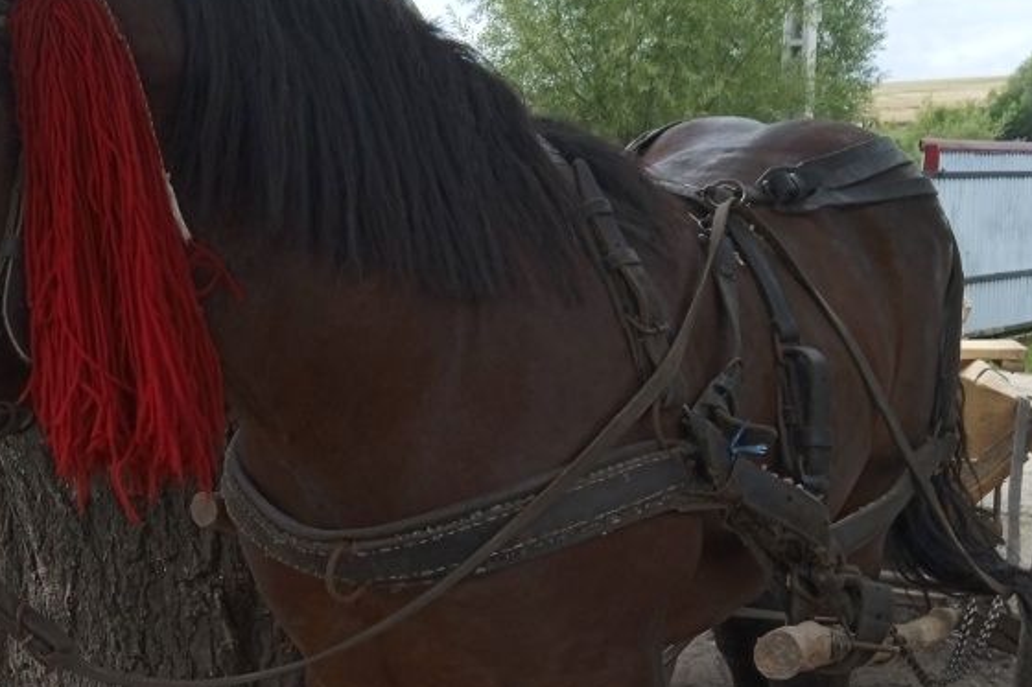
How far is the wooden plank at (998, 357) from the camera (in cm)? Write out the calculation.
Endpoints: (960, 351), (1027, 356)
Real span ~ 28.7 cm
Span in the image = sqrt((1027 - 960)**2 + (356 - 351)**2) = 67 px
Focal length ~ 1410 px
Distance from the camera = focal length * real span / span in the image = 1410 * 28.7 / 67 = 604.0 cm
